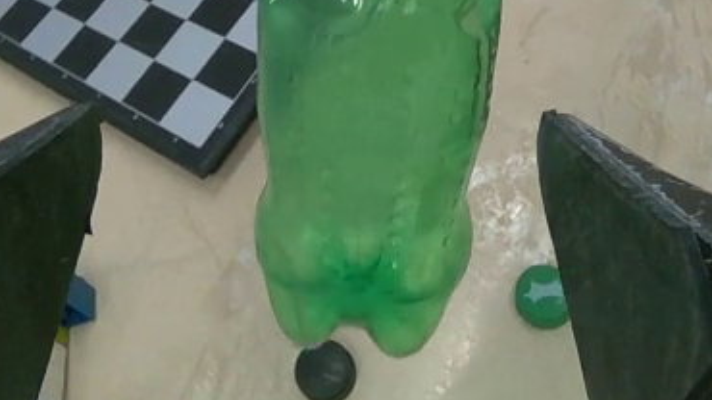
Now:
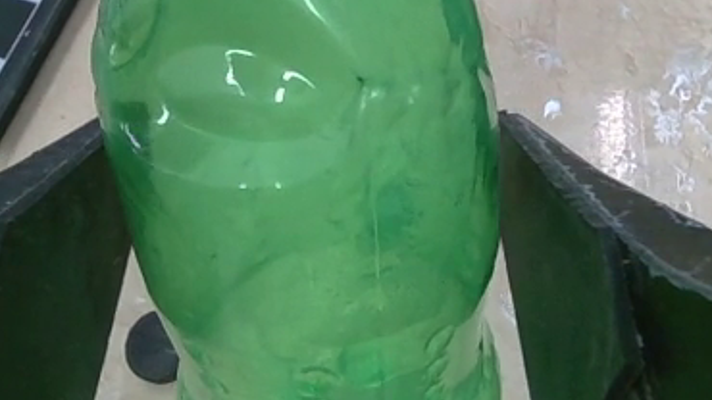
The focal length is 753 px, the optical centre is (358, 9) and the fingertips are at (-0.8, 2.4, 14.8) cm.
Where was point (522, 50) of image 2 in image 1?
[697, 167]
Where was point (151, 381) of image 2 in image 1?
out of view
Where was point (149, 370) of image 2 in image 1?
[314, 391]
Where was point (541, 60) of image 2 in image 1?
out of view
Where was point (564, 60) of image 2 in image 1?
out of view
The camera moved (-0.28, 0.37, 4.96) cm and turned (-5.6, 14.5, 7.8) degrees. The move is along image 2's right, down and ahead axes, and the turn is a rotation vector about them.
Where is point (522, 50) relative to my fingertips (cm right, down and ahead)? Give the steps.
In image 1: (697, 167)
Lens distortion: small, but the parallax is too slight for a reliable depth
Estimated depth: about 39.5 cm
Right of the camera = (x - centre x) * depth / focal length = (522 - 358) * 39.5 / 753 = 8.6 cm
Down from the camera = (y - centre y) * depth / focal length = (50 - 9) * 39.5 / 753 = 2.2 cm
From the fingertips = (right, down, depth) - fingertips = (8.6, 2.2, 39.5) - (-0.8, 2.4, 14.8) = (9.4, -0.2, 24.7) cm
Would closing now pinch that exact spot? no
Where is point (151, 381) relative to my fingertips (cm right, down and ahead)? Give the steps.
In image 1: out of view, so can't triangulate
Estimated depth: about 32.1 cm
Right of the camera: about -9.0 cm
Down from the camera: about 16.0 cm
From the fingertips = (right, down, depth) - fingertips = (-9.0, 16.0, 32.1) - (-0.8, 2.4, 14.8) = (-8.2, 13.6, 17.3) cm
Would closing now pinch that exact spot? no
